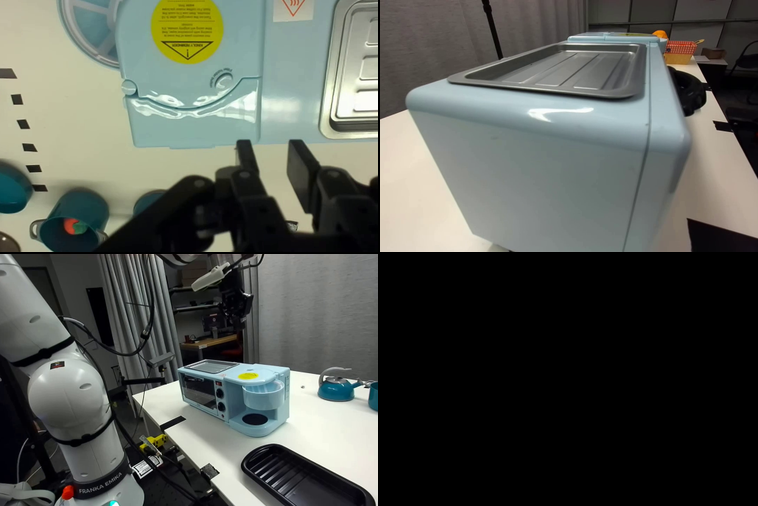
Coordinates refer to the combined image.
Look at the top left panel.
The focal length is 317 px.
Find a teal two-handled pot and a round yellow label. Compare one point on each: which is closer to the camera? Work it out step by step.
Teal two-handled pot: pixel (89, 201), depth ≈ 65.6 cm
Round yellow label: pixel (187, 28), depth ≈ 29.4 cm
Comparison: 29.4 < 65.6
Answer: round yellow label
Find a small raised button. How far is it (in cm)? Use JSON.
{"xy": [225, 81], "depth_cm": 31.5}
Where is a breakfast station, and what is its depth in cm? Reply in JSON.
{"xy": [293, 63], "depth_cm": 30.6}
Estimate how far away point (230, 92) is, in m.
0.321
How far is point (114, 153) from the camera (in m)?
0.628
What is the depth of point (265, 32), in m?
0.293
